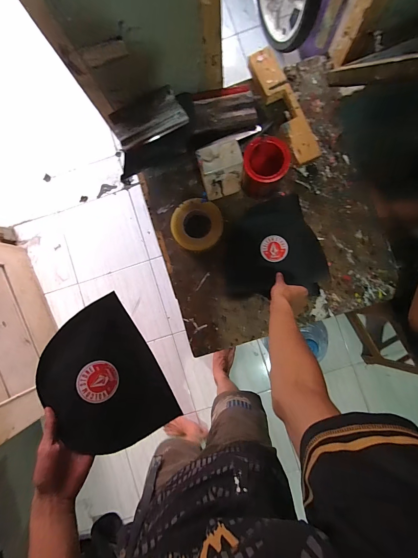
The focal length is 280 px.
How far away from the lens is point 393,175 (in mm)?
975

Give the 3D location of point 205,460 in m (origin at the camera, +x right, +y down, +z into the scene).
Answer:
(-0.006, 0.351, 0.551)

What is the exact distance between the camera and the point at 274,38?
1.436 m

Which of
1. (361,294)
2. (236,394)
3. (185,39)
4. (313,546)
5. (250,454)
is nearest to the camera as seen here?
(313,546)

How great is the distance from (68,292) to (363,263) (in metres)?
1.389

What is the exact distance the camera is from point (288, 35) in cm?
134.1

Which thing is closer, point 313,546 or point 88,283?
point 313,546

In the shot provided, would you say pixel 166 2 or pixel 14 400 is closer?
pixel 166 2

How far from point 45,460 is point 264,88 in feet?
3.187

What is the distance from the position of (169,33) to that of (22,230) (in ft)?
4.405

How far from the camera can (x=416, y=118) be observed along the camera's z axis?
878 millimetres

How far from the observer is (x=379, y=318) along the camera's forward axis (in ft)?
4.528

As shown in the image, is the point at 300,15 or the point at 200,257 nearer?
the point at 200,257

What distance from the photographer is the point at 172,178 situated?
0.833m

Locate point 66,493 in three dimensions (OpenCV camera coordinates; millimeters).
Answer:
(-223, 335, 446)

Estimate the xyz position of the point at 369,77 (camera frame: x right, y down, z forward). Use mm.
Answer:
(345, -432, 611)

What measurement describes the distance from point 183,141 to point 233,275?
399 mm

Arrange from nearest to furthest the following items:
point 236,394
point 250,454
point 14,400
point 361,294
point 250,454, point 361,294, point 236,394, point 14,400

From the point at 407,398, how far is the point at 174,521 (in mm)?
1400

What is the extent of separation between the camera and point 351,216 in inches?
31.48

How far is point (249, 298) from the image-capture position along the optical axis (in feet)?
2.675

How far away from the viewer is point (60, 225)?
1.553 metres

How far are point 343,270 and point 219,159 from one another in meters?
0.462
